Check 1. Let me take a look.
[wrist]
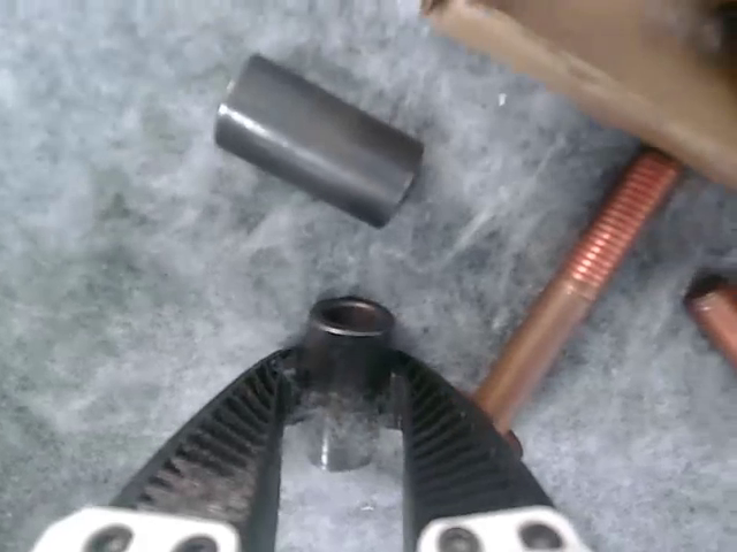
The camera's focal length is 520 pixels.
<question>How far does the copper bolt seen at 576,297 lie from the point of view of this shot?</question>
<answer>Around 0.113 m.</answer>
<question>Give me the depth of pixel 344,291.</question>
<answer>Around 0.120 m.</answer>
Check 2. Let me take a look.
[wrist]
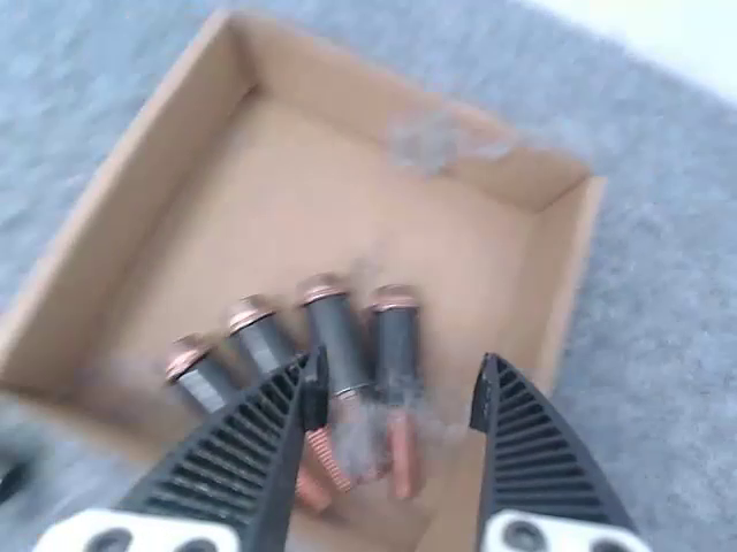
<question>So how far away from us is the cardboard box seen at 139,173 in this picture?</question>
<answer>Around 0.175 m.</answer>
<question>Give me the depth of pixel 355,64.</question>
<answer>Around 0.190 m.</answer>
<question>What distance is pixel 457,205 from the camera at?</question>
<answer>Around 0.221 m.</answer>
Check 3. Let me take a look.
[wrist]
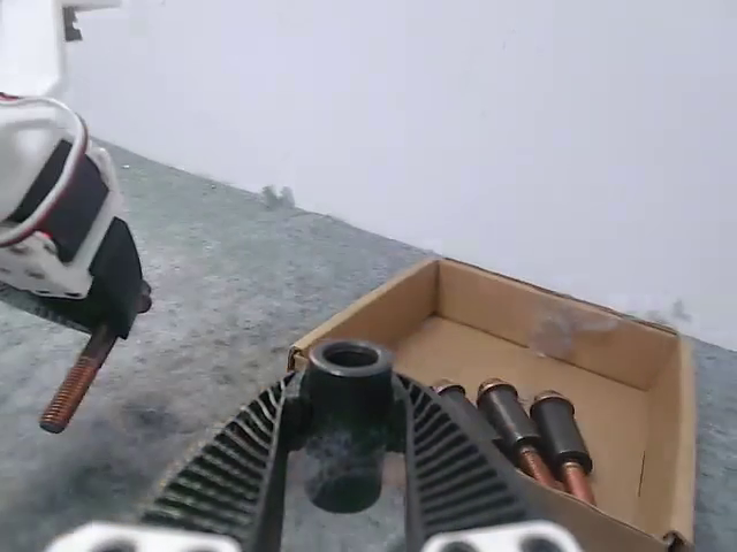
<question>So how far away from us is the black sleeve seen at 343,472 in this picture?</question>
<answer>Around 0.112 m.</answer>
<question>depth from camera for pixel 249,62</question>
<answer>Around 0.502 m.</answer>
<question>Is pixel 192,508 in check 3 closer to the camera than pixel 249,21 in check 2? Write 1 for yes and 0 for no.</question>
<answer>1</answer>
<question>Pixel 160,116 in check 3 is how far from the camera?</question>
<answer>Around 0.576 m.</answer>
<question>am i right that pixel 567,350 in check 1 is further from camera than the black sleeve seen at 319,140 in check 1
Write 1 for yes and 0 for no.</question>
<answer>1</answer>
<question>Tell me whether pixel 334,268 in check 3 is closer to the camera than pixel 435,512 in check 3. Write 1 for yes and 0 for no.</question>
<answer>0</answer>
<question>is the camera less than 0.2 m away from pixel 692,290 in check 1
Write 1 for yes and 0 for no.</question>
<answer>1</answer>
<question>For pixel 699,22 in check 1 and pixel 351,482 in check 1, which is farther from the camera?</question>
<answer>Pixel 351,482 in check 1.</answer>
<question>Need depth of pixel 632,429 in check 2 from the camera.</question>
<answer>Around 0.202 m.</answer>
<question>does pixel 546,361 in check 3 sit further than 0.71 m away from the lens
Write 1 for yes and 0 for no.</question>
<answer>0</answer>
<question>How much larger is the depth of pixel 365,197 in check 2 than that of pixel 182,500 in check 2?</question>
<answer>Around 0.139 m.</answer>
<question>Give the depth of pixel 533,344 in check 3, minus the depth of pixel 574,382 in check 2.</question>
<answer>0.109 m.</answer>
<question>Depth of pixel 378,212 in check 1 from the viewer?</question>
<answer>Around 0.101 m.</answer>
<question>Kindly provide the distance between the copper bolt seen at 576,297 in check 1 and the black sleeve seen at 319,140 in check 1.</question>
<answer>Around 0.064 m.</answer>
